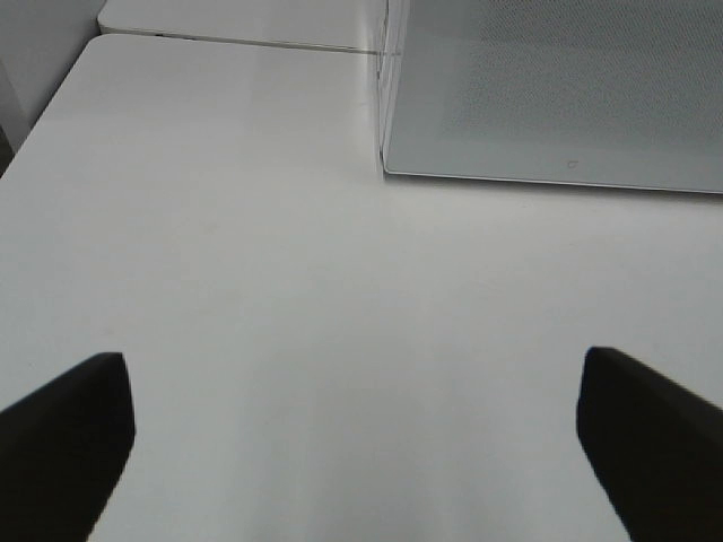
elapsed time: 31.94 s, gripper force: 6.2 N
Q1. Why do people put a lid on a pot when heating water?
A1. A lid keeps the heat in, so the water boils faster.

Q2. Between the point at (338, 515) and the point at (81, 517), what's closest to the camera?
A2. The point at (81, 517)

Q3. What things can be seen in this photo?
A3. A white tabletop, a grey panel with a dotted texture, and two dark gripper fingers are in view.

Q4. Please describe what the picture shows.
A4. A mostly bare white surface is seen from above between two dark gripper fingers, with a grey panel standing at the back.

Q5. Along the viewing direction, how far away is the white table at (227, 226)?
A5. 482 mm

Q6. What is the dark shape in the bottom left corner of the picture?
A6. A gripper finger

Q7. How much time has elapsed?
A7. 31.94 s

